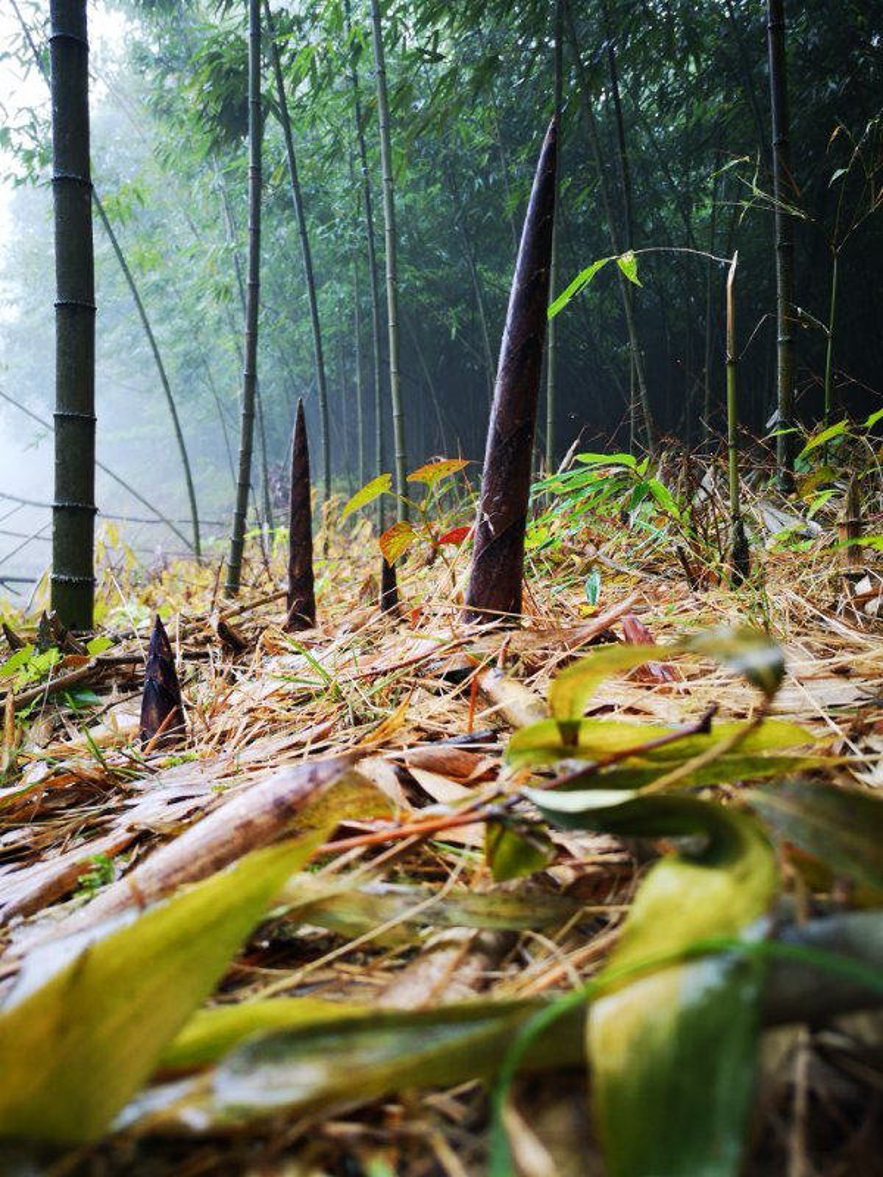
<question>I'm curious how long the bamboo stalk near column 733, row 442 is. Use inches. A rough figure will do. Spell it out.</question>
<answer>fourteen inches</answer>
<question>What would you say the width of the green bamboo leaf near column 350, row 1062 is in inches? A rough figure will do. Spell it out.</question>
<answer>one inch</answer>
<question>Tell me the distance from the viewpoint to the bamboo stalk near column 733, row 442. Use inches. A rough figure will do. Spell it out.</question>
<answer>thirty-one inches</answer>
